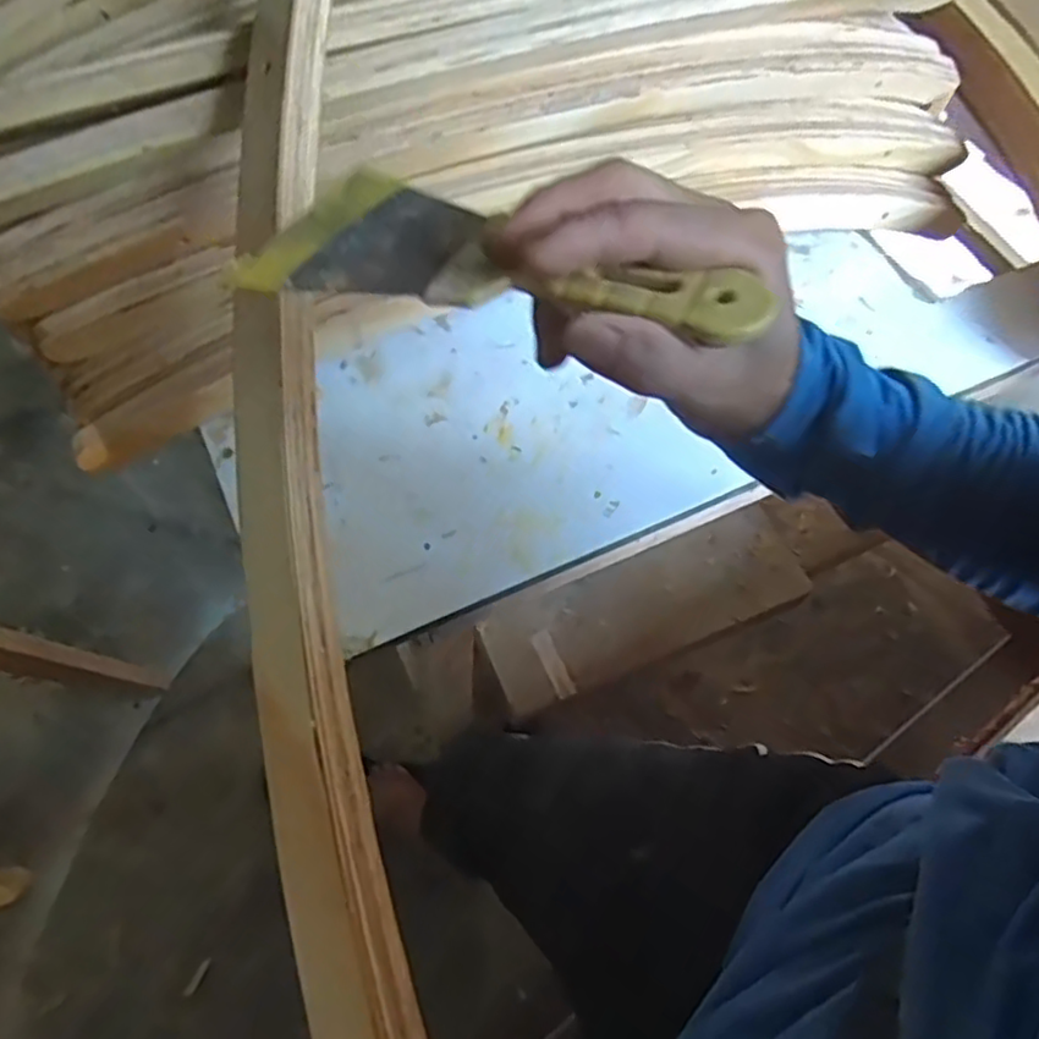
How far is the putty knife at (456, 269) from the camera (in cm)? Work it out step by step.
Edges: (232, 262), (769, 327)
True span across the view ≈ 20.6 cm
Span in pixels = √((769 − 232)² + (327 − 262)²) = 541 px
Focal length ≈ 750 px
Distance = focal length × true span / span in pixels = 750 × 20.6 / 541 = 28.6 cm
